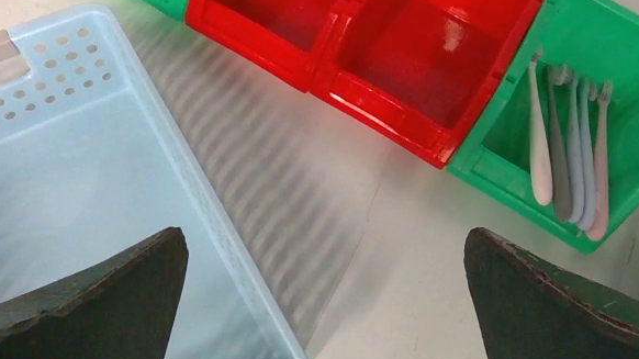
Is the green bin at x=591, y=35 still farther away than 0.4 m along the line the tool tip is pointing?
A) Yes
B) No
B
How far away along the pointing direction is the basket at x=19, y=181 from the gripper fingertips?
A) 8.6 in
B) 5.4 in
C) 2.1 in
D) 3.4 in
B
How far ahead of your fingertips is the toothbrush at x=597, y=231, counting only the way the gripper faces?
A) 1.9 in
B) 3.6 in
B
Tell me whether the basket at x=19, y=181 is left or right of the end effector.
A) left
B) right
A
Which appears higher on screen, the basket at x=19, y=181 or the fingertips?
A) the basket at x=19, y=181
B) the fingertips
A
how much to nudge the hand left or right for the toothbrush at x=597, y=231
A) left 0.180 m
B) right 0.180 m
B
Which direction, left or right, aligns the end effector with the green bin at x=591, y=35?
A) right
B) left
A
